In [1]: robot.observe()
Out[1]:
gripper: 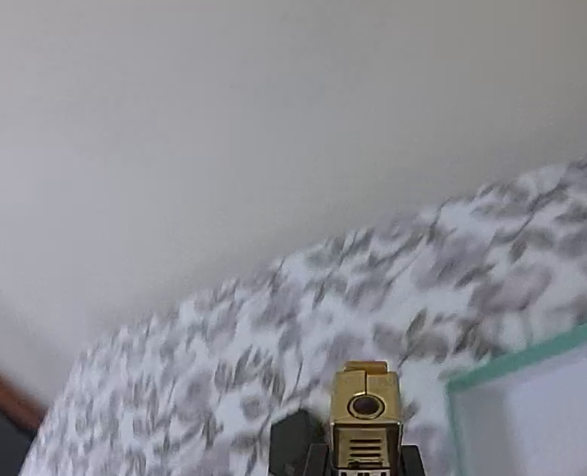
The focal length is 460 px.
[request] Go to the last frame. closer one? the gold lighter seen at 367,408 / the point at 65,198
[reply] the gold lighter seen at 367,408
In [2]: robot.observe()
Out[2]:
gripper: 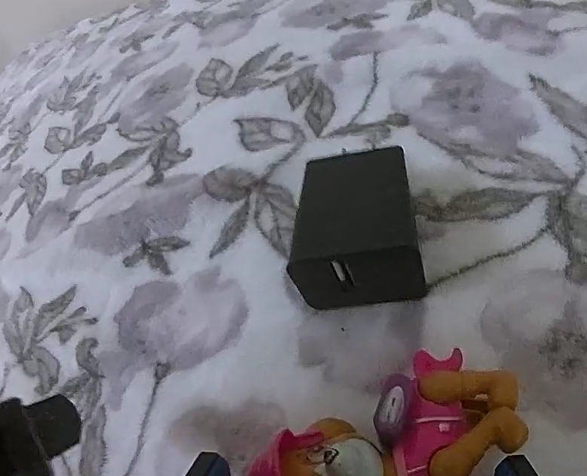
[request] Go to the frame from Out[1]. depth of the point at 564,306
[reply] approx. 28.9 centimetres
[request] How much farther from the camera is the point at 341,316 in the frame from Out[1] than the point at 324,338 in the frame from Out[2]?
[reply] 28.5 centimetres
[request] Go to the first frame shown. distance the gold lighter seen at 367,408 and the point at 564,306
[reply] approx. 26.0 centimetres
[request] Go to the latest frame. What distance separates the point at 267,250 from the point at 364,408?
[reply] approx. 7.8 centimetres
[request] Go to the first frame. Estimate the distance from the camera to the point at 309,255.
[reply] approx. 56.9 centimetres
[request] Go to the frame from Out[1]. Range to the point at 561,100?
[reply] approx. 40.0 centimetres
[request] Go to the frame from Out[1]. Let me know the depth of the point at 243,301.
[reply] approx. 59.1 centimetres
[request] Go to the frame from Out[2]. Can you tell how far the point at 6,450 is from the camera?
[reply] approx. 7.9 centimetres
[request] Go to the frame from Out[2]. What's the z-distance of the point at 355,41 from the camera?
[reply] approx. 26.4 centimetres
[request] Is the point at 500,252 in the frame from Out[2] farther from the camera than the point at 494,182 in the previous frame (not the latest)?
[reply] no
